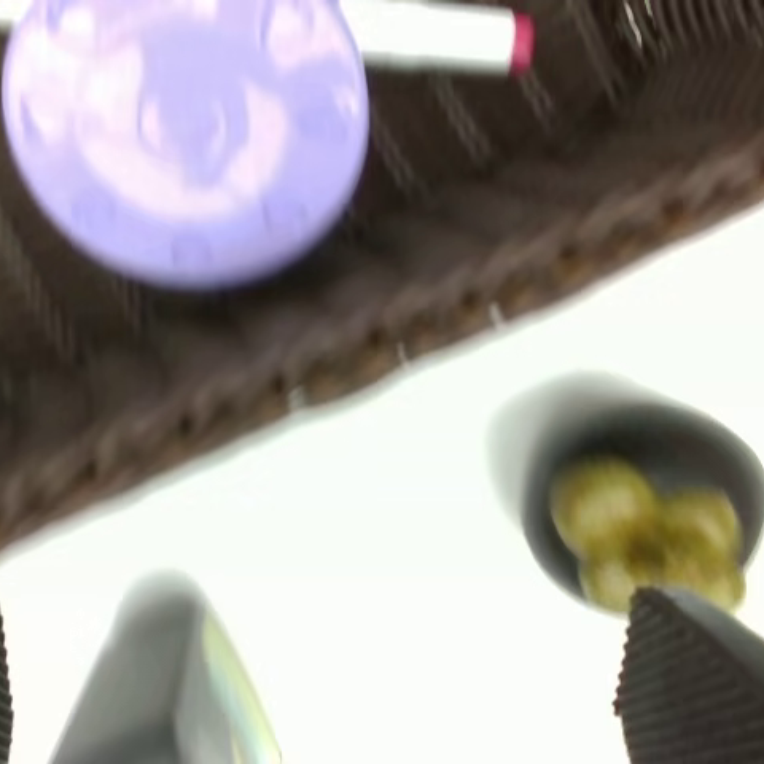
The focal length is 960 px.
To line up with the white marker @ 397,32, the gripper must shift right.
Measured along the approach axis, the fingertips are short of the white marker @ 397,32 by 16 centimeters.
